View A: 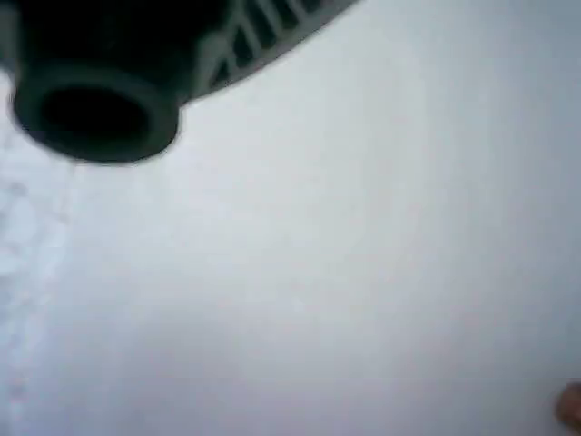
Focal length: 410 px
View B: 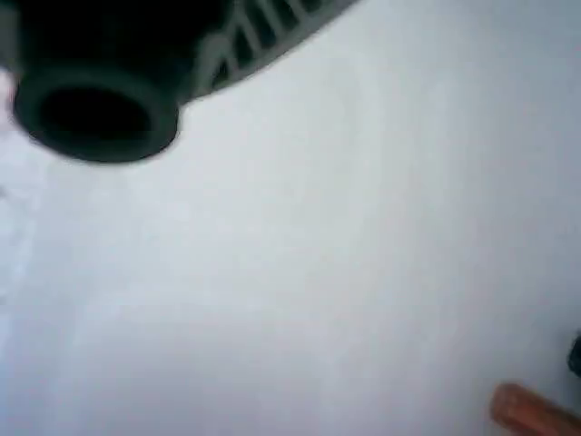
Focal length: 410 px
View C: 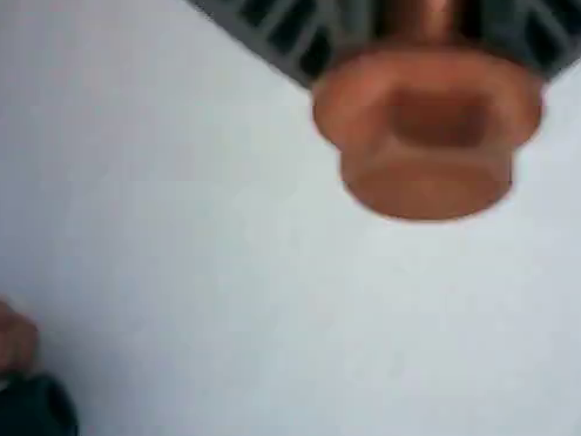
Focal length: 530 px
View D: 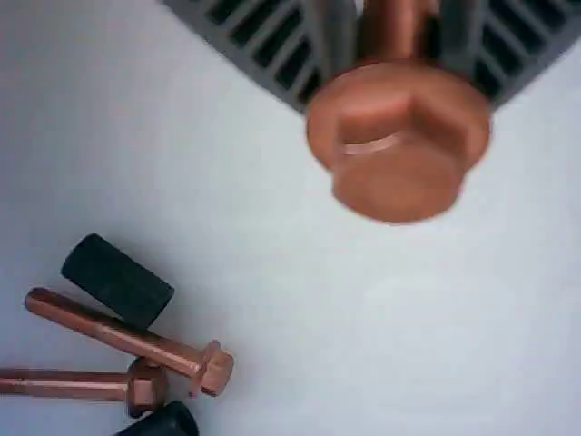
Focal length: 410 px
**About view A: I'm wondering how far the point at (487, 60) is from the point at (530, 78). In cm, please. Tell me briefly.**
Best guess: 2 cm.

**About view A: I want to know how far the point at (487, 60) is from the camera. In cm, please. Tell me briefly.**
Estimated at 18 cm.

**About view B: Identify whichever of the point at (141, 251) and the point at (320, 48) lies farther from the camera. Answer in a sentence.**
It would be the point at (141, 251).

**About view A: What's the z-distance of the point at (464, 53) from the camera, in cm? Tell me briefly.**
Roughly 18 cm from the viewpoint.

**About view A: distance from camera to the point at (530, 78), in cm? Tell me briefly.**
Roughly 18 cm from the viewpoint.

